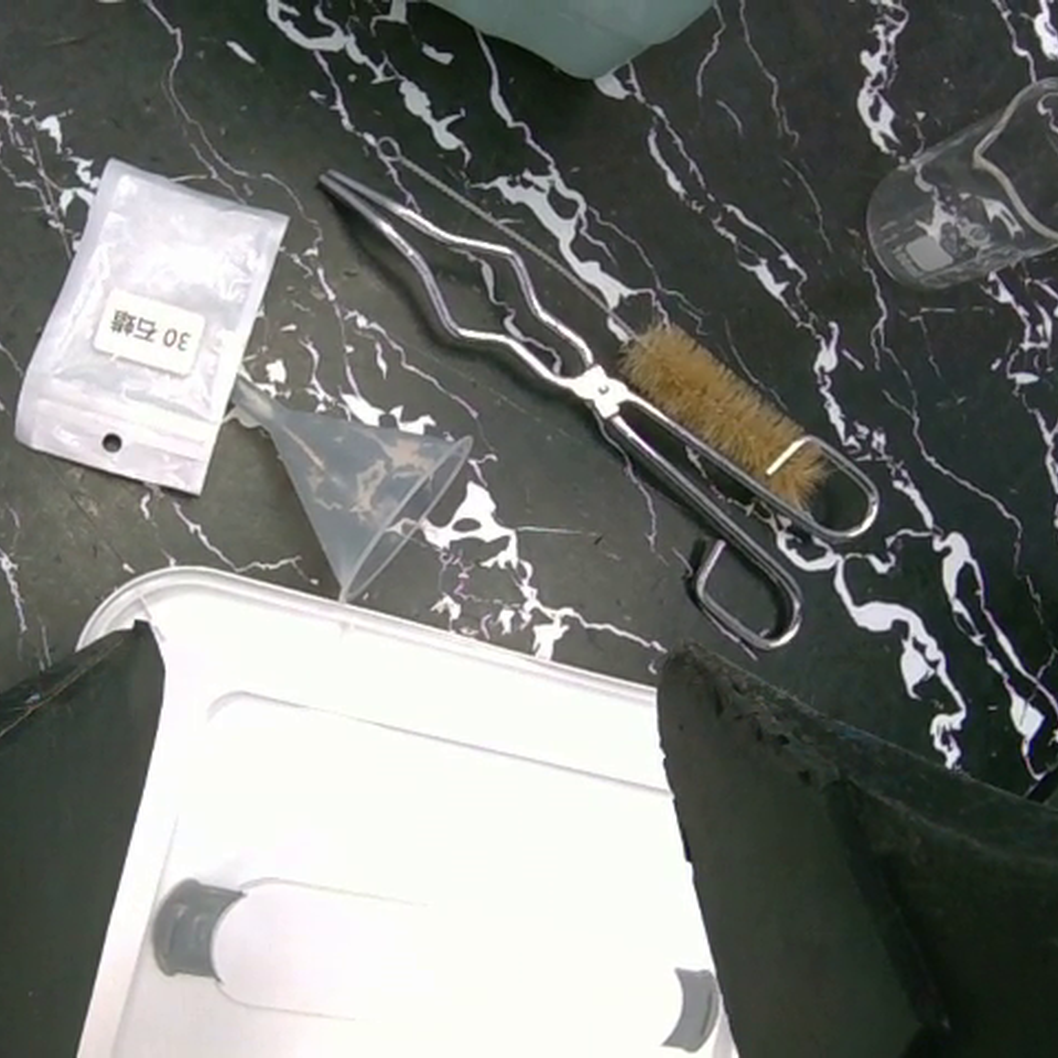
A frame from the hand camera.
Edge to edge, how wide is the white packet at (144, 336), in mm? 58 mm
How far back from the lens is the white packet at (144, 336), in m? 0.288 m
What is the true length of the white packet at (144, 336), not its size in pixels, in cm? 9.3 cm
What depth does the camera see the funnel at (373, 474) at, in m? 0.306 m
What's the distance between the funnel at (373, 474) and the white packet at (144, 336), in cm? 8.2 cm
